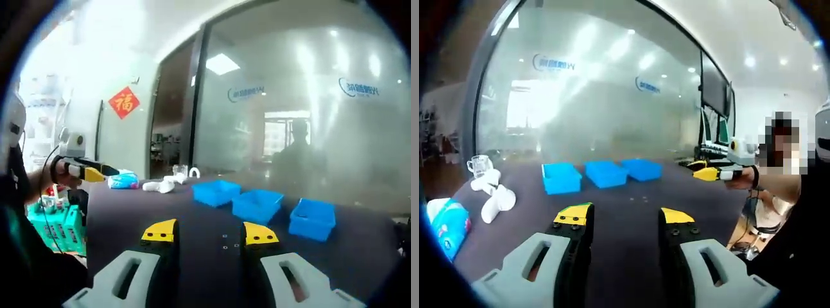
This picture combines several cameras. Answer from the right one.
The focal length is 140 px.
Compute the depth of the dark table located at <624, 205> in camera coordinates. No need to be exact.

0.35 metres.

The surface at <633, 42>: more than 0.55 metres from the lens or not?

Yes.

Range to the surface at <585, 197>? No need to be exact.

0.37 metres.

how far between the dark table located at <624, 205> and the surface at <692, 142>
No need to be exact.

1.27 metres.

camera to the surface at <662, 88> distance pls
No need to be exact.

0.98 metres.

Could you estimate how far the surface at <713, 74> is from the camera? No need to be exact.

0.77 metres.

